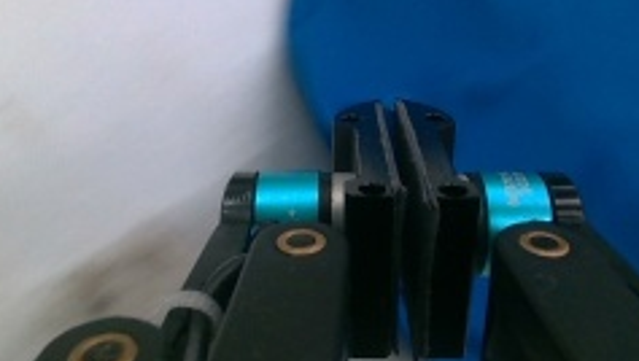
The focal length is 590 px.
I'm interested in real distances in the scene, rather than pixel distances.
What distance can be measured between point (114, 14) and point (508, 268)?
0.11 m

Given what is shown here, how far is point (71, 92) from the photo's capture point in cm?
12.8

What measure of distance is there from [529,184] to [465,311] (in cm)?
2.2

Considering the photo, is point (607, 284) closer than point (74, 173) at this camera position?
Yes

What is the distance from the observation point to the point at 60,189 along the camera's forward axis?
0.392 feet

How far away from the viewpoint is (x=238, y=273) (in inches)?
3.20

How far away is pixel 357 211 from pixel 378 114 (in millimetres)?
35

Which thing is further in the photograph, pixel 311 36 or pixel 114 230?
pixel 311 36

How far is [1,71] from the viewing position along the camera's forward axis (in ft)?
0.41

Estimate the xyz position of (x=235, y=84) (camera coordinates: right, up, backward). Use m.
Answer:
(-0.020, 0.024, -0.144)

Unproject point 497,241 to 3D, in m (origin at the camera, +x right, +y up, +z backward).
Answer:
(0.023, -0.008, -0.076)

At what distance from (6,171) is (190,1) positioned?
62 mm

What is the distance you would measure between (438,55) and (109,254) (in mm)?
105

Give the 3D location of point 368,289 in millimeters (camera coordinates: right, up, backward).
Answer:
(7, -16, -88)

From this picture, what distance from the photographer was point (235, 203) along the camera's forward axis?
8.9cm

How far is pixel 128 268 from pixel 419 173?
0.206 ft

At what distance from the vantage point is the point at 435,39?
0.17 meters

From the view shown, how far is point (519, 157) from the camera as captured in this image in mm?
167

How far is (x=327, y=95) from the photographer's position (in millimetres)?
151

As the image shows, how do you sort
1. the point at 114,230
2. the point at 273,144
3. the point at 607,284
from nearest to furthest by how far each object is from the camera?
the point at 607,284, the point at 114,230, the point at 273,144

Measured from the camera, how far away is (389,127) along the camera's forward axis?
0.374ft

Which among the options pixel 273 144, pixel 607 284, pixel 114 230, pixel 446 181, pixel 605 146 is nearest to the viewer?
pixel 607 284

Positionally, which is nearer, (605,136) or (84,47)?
(84,47)
